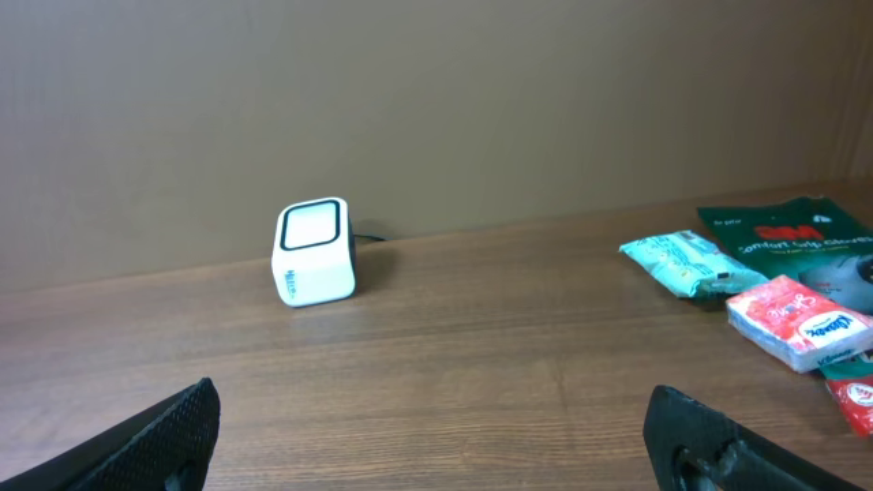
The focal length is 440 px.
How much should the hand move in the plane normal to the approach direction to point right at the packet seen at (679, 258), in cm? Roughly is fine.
Move the gripper 23 cm right and 11 cm down.
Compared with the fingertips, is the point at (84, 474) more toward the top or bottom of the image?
The point at (84, 474) is nearer the bottom of the image than the fingertips.
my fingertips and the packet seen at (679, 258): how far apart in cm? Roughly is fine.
Looks like 40 cm.
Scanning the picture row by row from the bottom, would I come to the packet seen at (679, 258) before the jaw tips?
No.
